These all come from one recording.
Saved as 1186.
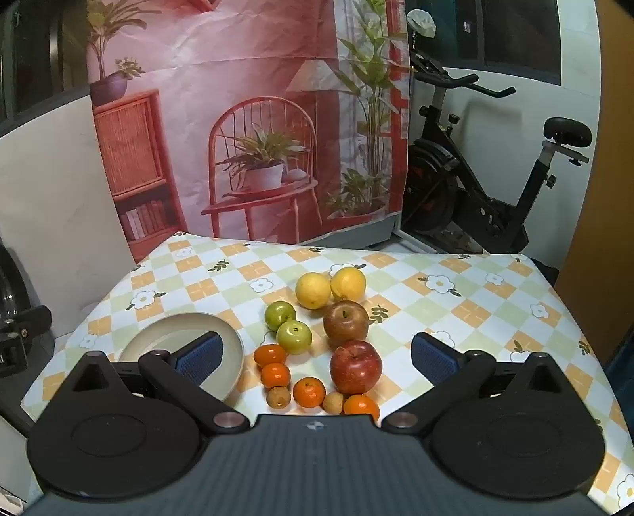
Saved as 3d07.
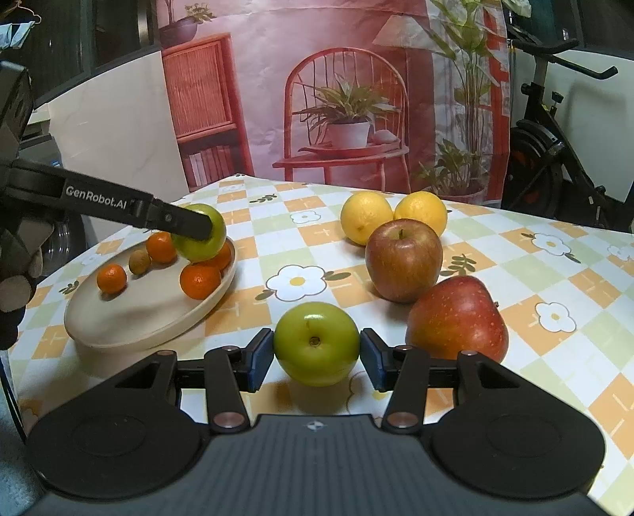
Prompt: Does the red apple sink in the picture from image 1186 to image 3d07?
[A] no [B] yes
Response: A

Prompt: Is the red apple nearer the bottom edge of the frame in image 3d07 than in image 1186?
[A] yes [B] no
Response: B

